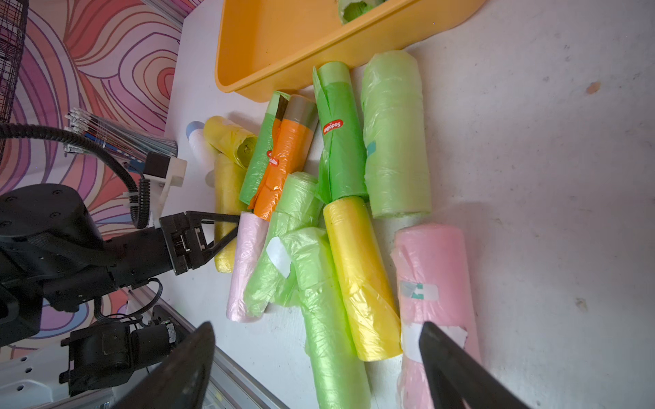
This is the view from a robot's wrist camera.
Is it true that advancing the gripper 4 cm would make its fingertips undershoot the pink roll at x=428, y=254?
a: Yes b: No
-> a
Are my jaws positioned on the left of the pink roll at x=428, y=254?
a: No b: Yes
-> b
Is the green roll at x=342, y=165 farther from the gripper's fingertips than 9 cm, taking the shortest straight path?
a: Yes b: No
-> a
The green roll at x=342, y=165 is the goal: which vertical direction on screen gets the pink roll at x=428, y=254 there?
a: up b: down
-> a
